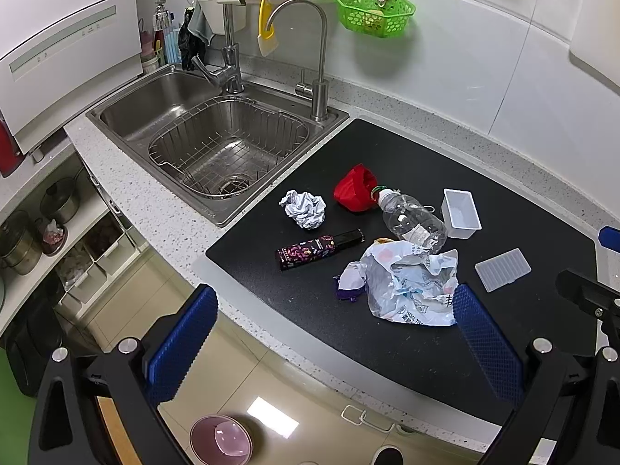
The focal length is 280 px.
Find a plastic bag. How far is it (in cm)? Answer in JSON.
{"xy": [410, 283], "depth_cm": 32.3}
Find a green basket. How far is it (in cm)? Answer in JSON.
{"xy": [359, 13], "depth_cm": 42.1}
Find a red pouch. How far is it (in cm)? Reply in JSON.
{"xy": [352, 192], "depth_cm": 41.5}
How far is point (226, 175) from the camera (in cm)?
70.0
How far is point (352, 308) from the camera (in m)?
0.34
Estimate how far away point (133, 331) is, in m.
0.96
